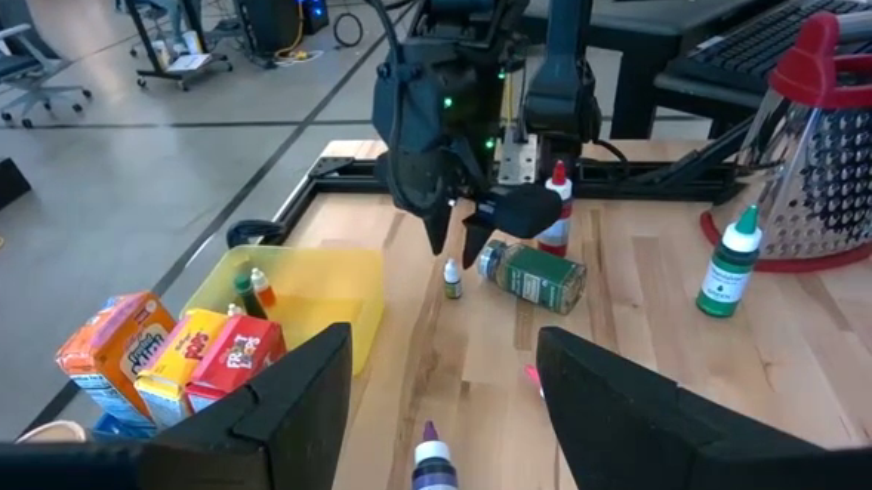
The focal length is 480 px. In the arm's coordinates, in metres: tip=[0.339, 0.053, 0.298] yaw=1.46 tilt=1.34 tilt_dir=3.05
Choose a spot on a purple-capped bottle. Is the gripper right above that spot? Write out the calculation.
Purple-capped bottle: at (431, 471)
Where the gripper would land: below the picture
Offset right in the picture ≈ -0.015 m
Offset up in the picture ≈ 0.139 m
Picture right, in the arm's axes = (cos(yaw), sin(yaw)) = (cos(1.46), sin(1.46)) = (0.111, 0.994)
Picture up, in the arm's axes = (-sin(yaw), cos(yaw)) = (-0.994, 0.111)
Move = offset right × picture right + offset up × picture up = -0.015 × (0.111, 0.994) + 0.139 × (-0.994, 0.111) = (-0.140, 0.001) m
New position = tip + move = (0.339, 0.053) + (-0.140, 0.001) = (0.199, 0.054) m
Length of the move = √((-0.140)² + 0.001²) = 0.140 m
Lined up (within 0.02 m)? 0.140 ≥ 0.02, so no
